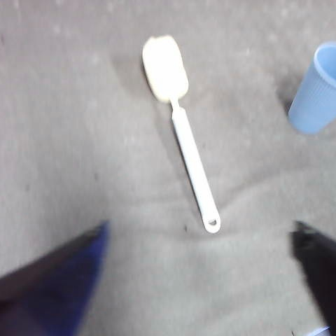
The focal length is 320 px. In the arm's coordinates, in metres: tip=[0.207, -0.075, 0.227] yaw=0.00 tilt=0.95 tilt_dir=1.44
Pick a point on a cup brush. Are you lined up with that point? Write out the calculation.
Cup brush: at (182, 132)
Going straight down, the gripper lands at: (163, 317)
Error right in the picture ~ 0.010 m
Error up in the picture ~ 0.216 m
Picture right, in the arm's axes = (cos(yaw), sin(yaw)) = (cos(0.00), sin(0.00)) = (1.000, 0.000)
Picture up, in the arm's axes = (-sin(yaw), cos(yaw)) = (0.000, 1.000)
Move = error right * picture right + error up * picture up = 0.010 * (1.000, 0.000) + 0.216 * (0.000, 1.000) = (0.010, 0.216) m
New position = tip + move = (0.207, -0.075) + (0.010, 0.216) = (0.217, 0.141) m
Length of the move = sqrt(0.010**2 + 0.216**2) = 0.216 m
Lined up (within 0.02 m)? 0.216 >= 0.02, so no
